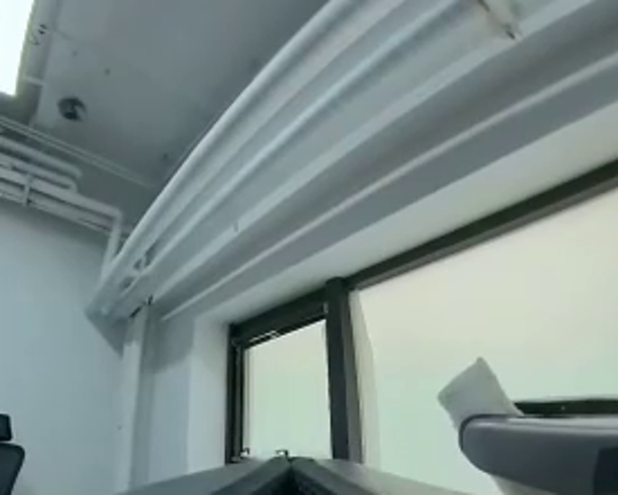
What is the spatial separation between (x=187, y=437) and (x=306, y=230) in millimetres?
1326

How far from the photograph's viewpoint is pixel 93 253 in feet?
8.777

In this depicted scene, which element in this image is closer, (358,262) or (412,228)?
(412,228)

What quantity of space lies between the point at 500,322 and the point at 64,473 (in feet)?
9.617

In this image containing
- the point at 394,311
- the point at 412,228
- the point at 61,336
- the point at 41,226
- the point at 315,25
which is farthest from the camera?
the point at 41,226

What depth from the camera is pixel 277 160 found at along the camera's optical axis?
1.186 m

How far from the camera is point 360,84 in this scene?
3.128 ft

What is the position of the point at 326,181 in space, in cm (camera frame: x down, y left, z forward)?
(-26.5, -7.2, 135.6)

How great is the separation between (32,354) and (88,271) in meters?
0.855

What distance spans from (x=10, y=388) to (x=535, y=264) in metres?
3.179

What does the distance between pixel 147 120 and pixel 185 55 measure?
0.653 m

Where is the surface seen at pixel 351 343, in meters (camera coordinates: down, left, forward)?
(0.418, -0.192, 1.448)

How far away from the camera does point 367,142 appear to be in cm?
121.1

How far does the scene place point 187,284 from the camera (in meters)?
2.111

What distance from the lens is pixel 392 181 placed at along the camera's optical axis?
1210 millimetres

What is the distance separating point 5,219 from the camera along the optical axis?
2207mm

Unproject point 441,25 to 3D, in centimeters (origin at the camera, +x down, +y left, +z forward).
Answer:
(-57.4, -34.2, 79.1)

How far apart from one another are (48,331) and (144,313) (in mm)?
829

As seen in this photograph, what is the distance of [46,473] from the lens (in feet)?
5.579

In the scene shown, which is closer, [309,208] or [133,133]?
[309,208]

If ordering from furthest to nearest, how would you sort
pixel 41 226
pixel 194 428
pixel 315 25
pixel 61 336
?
pixel 41 226 > pixel 61 336 > pixel 194 428 > pixel 315 25

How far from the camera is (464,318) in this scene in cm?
121.3

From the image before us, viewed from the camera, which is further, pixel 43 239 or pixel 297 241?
pixel 43 239
